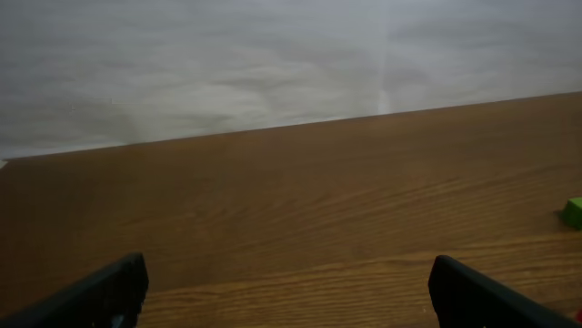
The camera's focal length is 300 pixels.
[INFO] jaw tip to the green cube at 573,210 distance: 15.8in
